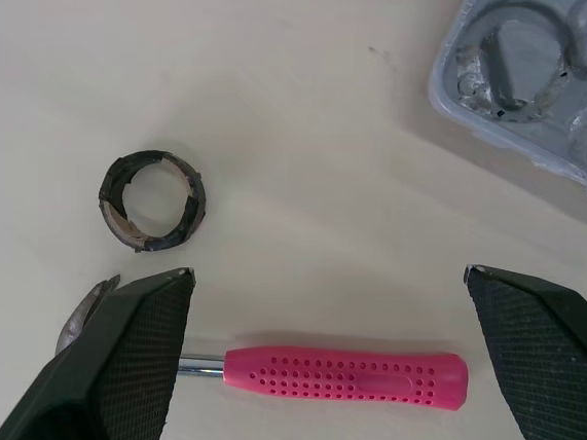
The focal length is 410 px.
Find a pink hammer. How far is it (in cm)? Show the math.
Pixel: (343, 378)
Edges: (338, 400), (342, 351)
Size in pixels = sqrt((342 - 338)**2 + (400 - 351)**2) = 49 px
Real size ~ 2.2 cm
Depth = focal length * real size / size in pixels = 410 * 2.2 / 49 = 18.4 cm
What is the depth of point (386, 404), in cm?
18.6
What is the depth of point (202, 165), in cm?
18.2
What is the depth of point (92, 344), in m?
0.063
